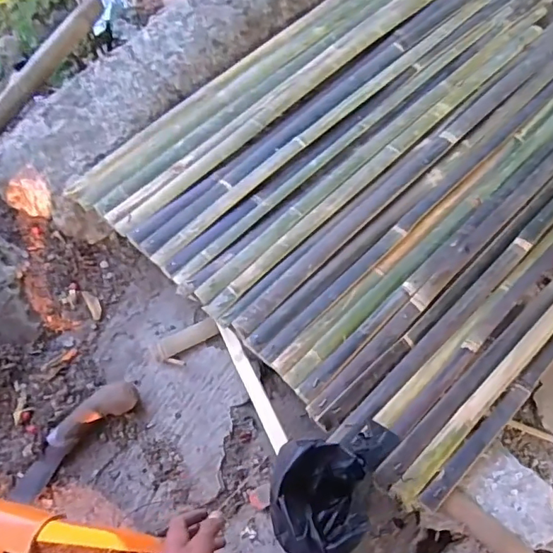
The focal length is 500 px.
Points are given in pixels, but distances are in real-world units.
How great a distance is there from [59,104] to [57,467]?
0.689 m

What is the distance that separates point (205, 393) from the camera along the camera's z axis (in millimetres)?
842

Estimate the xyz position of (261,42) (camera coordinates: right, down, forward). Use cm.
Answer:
(-2.0, -46.8, 114.3)

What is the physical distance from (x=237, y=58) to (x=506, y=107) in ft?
1.797

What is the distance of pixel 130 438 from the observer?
0.828m

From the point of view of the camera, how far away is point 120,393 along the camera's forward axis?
83.4 centimetres

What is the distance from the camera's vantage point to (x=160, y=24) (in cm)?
113.8

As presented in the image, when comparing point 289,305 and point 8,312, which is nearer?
point 289,305

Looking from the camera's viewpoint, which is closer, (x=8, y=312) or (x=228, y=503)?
(x=228, y=503)

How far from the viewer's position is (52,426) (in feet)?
2.755

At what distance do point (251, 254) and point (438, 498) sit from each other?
487mm

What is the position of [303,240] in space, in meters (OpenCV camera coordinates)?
(0.049, -0.052, 0.859)

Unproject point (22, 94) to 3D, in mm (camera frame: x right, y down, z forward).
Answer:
(-529, -369, 1234)

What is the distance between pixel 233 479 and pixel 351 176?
553 millimetres

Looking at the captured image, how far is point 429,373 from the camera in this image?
702 mm

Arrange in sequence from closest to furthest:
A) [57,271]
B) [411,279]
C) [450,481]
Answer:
1. [450,481]
2. [411,279]
3. [57,271]

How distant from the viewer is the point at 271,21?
3.752 feet

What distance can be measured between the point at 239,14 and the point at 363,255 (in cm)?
60.5

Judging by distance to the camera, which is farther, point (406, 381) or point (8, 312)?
point (8, 312)

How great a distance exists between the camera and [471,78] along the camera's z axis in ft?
3.334

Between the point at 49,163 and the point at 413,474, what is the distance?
0.856m

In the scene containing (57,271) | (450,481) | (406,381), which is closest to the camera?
(450,481)

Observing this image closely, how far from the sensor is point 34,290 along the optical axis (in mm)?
967
